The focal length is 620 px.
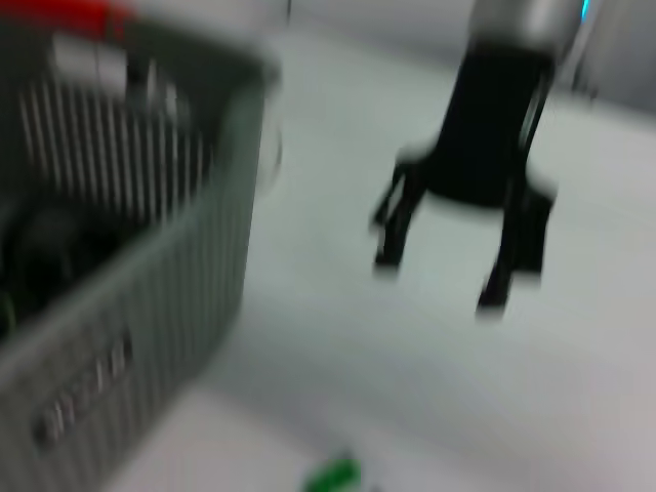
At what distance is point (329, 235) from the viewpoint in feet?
1.804

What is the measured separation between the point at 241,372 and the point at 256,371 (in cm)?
1.0

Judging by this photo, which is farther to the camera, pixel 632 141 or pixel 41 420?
pixel 632 141

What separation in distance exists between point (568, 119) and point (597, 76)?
0.341 feet

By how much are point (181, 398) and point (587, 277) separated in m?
0.362

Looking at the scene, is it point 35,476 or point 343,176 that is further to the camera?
point 343,176

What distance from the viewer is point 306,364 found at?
1.402ft

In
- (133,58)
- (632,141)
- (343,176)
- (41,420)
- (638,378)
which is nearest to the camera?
(41,420)

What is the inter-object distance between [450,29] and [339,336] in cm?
62.9

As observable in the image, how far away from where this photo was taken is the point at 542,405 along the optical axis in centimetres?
42.6

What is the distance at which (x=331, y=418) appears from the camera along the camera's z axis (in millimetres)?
394

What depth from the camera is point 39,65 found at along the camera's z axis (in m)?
0.433

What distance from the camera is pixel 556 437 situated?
40.6 centimetres

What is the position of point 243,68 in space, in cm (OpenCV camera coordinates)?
(-4.6, -10.8, 37.3)

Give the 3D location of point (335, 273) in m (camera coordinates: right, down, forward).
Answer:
(0.012, 0.019, 0.509)

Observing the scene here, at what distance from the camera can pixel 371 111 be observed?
0.762 metres

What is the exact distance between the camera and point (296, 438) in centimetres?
38.0

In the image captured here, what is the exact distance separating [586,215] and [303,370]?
1.197 ft

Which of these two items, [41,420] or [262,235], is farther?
[262,235]

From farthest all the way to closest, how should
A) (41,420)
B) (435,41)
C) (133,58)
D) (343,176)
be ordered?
(435,41)
(343,176)
(133,58)
(41,420)

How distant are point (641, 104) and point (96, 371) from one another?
84.4 cm

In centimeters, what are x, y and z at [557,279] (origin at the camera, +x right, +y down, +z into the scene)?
(20.3, 2.6, 54.1)

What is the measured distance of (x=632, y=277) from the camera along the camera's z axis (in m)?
0.556
